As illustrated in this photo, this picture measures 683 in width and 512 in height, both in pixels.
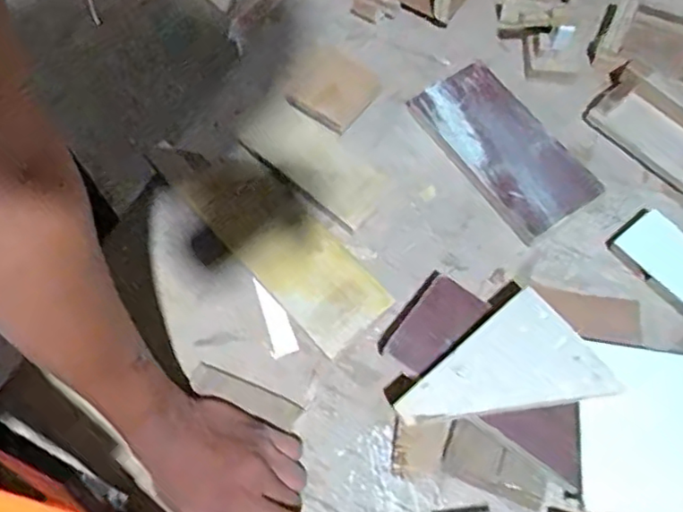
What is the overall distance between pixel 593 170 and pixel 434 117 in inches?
6.51

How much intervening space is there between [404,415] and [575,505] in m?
0.15

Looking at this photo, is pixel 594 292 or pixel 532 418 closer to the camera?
pixel 532 418

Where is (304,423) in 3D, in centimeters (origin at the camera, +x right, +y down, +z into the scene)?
(-3.1, 14.4, 53.2)

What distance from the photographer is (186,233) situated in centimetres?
60.9

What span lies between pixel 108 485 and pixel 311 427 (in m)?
0.18

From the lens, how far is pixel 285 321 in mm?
561

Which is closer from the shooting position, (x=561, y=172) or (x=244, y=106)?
(x=561, y=172)

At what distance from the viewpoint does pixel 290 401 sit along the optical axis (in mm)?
540

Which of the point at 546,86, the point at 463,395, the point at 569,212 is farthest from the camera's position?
the point at 546,86

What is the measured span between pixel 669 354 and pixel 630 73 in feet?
0.96

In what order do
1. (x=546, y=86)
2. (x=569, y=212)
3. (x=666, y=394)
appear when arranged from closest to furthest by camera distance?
(x=666, y=394), (x=569, y=212), (x=546, y=86)

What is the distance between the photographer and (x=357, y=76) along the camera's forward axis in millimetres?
670

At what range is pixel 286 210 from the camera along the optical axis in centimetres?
60.8

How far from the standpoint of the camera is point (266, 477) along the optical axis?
468 mm

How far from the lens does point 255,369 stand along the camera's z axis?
0.55 metres

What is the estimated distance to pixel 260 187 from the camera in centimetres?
62.2

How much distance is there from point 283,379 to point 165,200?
220 millimetres

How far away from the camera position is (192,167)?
0.64 m

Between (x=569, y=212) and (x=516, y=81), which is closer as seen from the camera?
(x=569, y=212)

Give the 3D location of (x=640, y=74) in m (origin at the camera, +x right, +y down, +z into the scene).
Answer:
(0.304, -0.184, 0.630)

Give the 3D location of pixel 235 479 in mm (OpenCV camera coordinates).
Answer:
(-77, 163, 454)

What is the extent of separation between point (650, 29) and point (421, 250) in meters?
0.37
